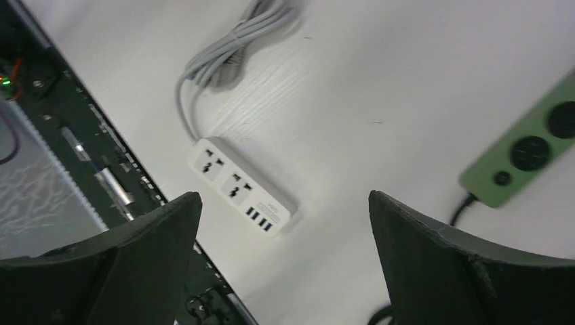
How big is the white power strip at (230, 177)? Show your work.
Physical span: about 15.6 cm
Endpoints: (195, 147), (285, 224)
Span in the image = sqrt((285 - 195)^2 + (224 - 147)^2) = 118 px
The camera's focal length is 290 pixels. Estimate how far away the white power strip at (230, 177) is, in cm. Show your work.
Distance = focal length * physical span / span in the image = 290 * 15.6 / 118 = 38.3 cm
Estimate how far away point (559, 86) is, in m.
0.310
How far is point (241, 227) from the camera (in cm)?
42.0
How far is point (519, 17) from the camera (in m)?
0.313
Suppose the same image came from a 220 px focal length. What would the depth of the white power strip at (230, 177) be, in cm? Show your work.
Distance = focal length * physical span / span in the image = 220 * 15.6 / 118 = 29.1 cm
